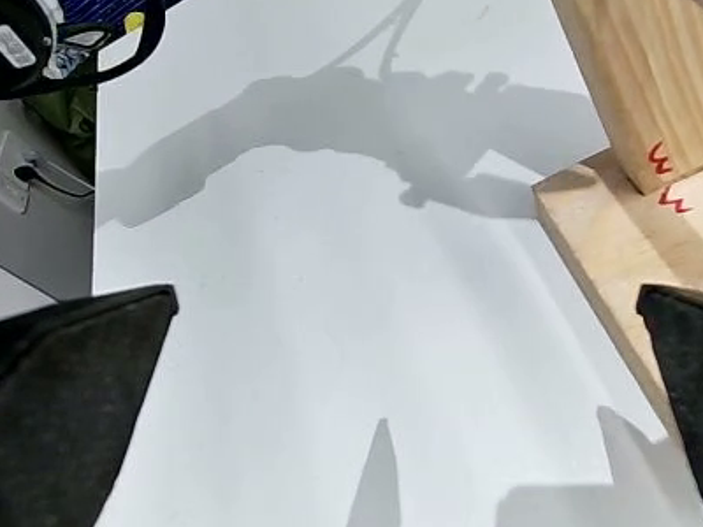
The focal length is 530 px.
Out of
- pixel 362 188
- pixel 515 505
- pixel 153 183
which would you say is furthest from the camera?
pixel 153 183

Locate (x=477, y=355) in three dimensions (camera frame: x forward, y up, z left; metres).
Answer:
(0.212, -0.038, -0.051)

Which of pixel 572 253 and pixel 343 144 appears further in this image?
pixel 343 144

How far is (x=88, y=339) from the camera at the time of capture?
0.078 m

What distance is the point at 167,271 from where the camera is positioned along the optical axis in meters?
0.329

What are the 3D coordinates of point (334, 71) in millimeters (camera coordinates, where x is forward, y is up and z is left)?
(377, 135, 11)

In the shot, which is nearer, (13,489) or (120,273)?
(13,489)

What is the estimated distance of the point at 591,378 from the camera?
186 mm

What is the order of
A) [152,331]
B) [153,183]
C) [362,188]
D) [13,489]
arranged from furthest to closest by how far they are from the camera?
1. [153,183]
2. [362,188]
3. [152,331]
4. [13,489]

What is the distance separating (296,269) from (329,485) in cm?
11.3

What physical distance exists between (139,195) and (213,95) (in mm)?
100

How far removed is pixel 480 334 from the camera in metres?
0.217

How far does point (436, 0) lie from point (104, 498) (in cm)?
37.6

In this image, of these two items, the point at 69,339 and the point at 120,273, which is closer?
the point at 69,339

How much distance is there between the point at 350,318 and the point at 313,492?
0.251 feet

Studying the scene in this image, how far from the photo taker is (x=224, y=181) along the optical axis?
1.171 ft

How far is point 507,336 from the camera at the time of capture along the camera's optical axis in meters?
0.211

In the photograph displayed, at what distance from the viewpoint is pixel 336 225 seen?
290 mm

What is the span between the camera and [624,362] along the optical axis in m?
0.185

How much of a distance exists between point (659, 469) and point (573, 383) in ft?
0.126

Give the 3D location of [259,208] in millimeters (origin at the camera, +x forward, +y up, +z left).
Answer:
(326, 33, 55)

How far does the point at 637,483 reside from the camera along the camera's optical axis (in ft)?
0.533

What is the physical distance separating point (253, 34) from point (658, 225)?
0.377 m
